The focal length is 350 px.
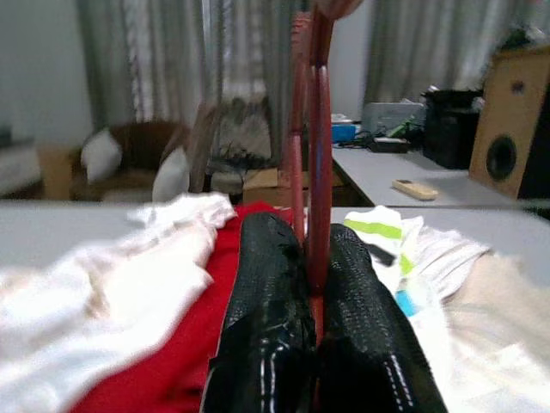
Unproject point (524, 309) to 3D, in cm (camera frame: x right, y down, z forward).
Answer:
(26.2, 10.9, 35.9)

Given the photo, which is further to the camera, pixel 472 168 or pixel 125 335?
pixel 472 168

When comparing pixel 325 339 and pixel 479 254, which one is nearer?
pixel 325 339

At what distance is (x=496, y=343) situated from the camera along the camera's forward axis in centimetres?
30.3

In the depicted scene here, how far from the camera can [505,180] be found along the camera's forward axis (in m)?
0.808

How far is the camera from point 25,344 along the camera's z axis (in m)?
0.296

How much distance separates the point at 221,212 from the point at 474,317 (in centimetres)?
37.8

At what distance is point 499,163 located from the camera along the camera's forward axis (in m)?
0.833

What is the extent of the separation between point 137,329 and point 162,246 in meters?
0.151

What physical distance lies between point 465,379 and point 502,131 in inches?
30.48

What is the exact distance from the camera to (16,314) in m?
0.308

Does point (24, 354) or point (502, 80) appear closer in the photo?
point (24, 354)

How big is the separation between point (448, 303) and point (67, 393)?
358mm

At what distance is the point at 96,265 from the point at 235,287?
367 millimetres

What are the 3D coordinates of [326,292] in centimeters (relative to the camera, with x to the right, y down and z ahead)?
(1.0, 1.7, 6.8)

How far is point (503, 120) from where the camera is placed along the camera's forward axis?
827 mm

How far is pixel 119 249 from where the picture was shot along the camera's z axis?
0.417 metres

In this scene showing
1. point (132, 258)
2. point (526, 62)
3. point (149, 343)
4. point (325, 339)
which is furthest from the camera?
point (526, 62)

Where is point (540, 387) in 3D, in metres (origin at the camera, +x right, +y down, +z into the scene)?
(0.196, 0.134, 0.254)

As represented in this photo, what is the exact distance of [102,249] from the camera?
405 mm

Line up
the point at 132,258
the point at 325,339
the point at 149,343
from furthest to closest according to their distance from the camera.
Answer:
1. the point at 132,258
2. the point at 149,343
3. the point at 325,339

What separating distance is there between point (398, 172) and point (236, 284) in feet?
3.155

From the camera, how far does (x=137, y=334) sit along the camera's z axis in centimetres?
28.7
